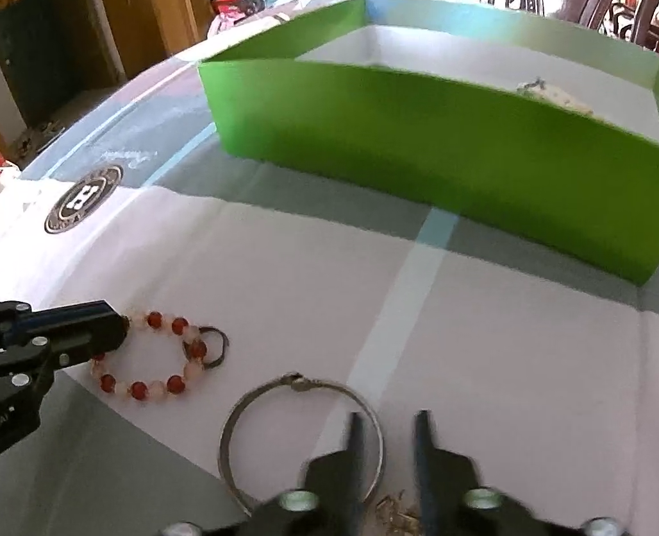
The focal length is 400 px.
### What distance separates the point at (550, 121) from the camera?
Close to 128 mm.

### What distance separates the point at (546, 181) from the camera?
Close to 148 mm.

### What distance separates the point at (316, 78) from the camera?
Close to 179 mm.

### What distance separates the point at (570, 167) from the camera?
Close to 135 mm.

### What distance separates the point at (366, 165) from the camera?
Close to 205 mm.

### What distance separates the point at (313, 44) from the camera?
Close to 296 mm.

